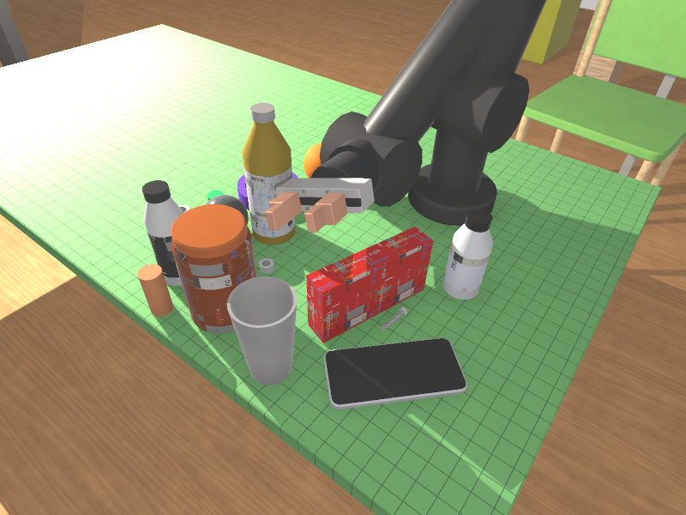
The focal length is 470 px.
1. distance from camera to the jar located at 212,262 in centimeters?
49 cm
2. distance from camera to the nut located at 264,266 in centimeters?
65 cm
3. distance from camera to the spot at pixel 332,382 in centimeters?
52 cm
4. distance from camera to the bottle located at 469,256 in centimeters?
58 cm
